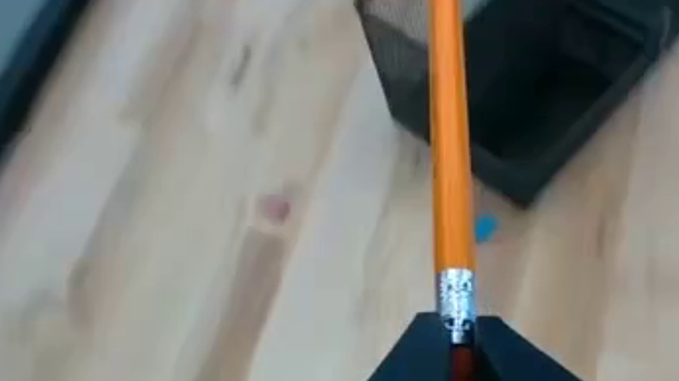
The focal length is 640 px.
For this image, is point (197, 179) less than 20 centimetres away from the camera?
no

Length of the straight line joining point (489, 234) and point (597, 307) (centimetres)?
6.9

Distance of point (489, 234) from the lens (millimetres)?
341

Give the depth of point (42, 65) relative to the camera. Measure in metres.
0.482

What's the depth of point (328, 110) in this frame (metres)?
0.408

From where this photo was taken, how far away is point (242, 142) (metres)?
0.414

